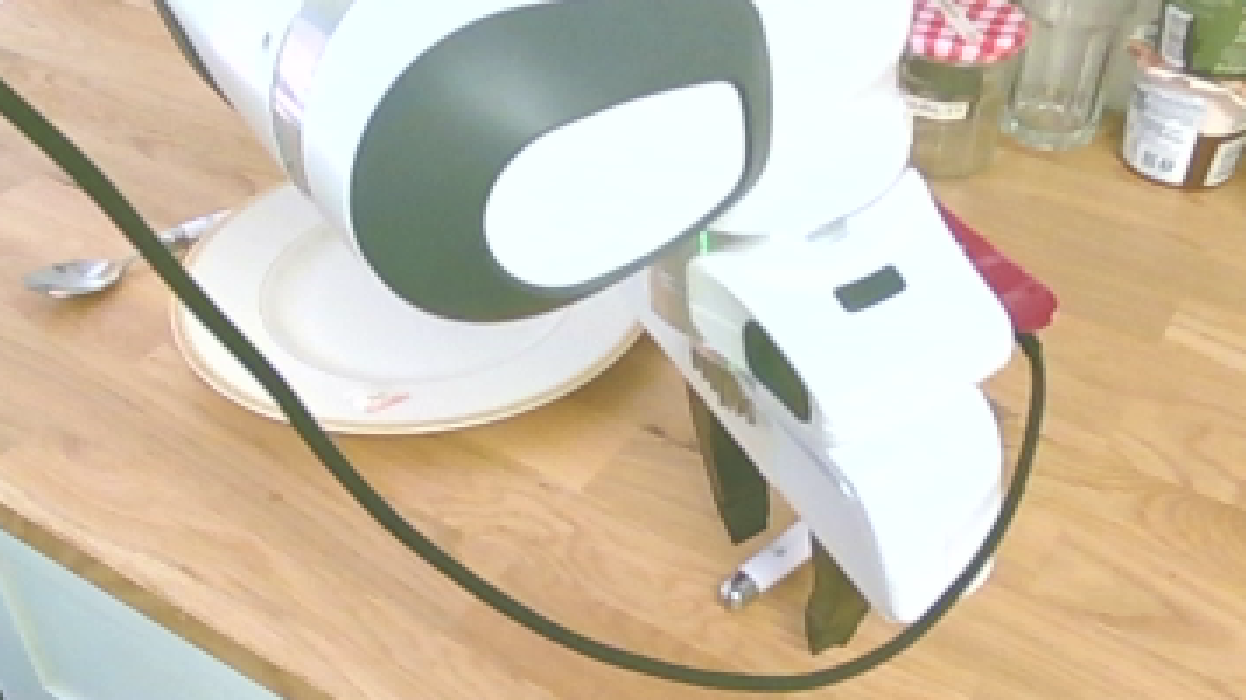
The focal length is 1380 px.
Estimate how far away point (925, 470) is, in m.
0.391
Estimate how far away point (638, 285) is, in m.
0.538
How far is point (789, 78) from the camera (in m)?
0.353
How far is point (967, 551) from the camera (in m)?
0.411
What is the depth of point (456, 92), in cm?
29.8
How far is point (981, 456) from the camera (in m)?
0.397
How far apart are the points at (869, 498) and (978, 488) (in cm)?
3.6
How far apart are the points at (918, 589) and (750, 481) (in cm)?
15.7
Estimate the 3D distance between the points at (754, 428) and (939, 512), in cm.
9.1
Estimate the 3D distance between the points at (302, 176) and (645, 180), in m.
0.092
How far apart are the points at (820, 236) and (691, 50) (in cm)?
9.4
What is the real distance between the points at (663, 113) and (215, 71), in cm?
14.1
